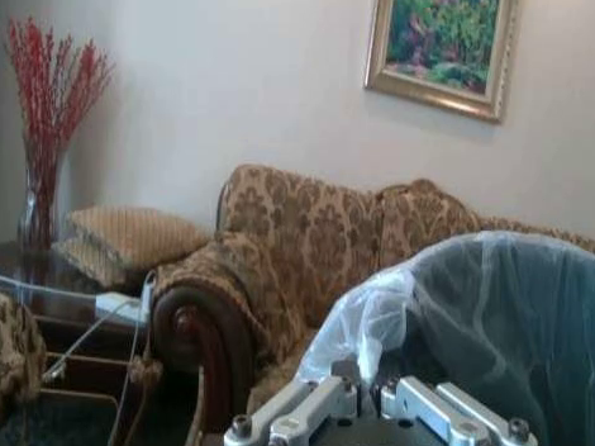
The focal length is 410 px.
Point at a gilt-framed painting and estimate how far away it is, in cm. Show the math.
Location: (447, 1)
Endpoints: (375, 14), (514, 34)
Size in the image = √((514 - 375)² + (34 - 14)²) = 140 px
Real size ≈ 81.4 cm
Depth = focal length × real size / size in the image = 410 × 81.4 / 140 = 238.4 cm
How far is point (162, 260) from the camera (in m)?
1.645
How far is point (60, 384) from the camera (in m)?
1.310
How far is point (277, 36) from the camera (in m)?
2.155
